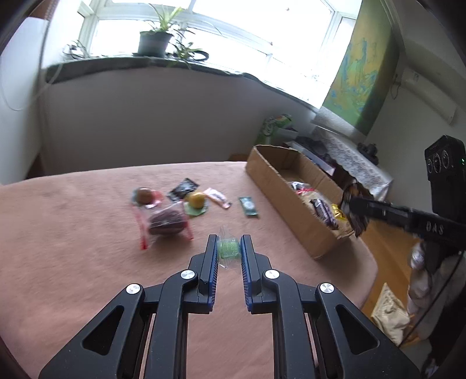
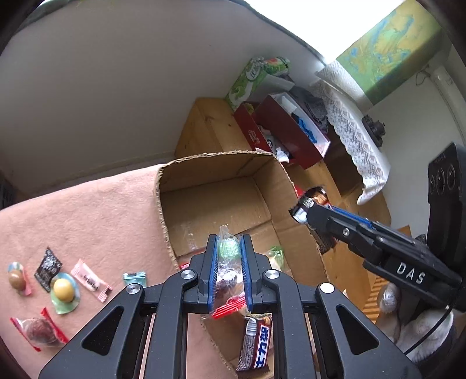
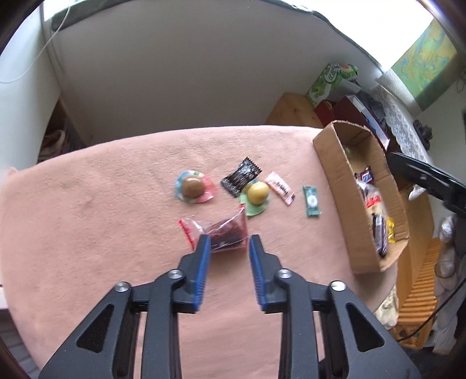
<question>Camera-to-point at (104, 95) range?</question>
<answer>It's roughly 18.6 inches from the lens.</answer>
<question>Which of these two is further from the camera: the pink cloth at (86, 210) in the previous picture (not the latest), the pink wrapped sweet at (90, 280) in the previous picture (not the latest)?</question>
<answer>The farther one is the pink cloth.</answer>
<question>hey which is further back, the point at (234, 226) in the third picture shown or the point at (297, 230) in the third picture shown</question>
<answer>The more distant is the point at (297, 230) in the third picture shown.</answer>
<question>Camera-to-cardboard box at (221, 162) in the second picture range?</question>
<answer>8.4 inches from the camera.</answer>
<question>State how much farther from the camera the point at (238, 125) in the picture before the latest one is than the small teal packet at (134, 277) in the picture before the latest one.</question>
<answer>21.9 inches more distance.</answer>
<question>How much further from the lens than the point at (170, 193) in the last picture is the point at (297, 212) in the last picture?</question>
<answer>The point at (297, 212) in the last picture is 1.4 inches farther back.</answer>
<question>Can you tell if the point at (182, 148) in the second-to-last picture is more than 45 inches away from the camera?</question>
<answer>no</answer>
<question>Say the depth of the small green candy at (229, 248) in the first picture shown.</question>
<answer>4.3 inches or so.</answer>
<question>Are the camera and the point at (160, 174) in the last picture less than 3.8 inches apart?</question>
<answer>no</answer>
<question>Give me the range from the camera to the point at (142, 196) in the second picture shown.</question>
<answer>That's 7.9 inches.</answer>
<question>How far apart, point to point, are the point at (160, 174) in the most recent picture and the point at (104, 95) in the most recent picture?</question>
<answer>22.5 inches</answer>
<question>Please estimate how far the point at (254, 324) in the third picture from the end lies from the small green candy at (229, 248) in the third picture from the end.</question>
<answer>It comes to 5.1 inches.</answer>
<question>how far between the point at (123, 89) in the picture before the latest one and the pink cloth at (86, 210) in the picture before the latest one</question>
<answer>Approximately 19.9 inches.</answer>
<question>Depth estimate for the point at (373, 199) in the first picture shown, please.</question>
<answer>About 5.4 inches from the camera.</answer>
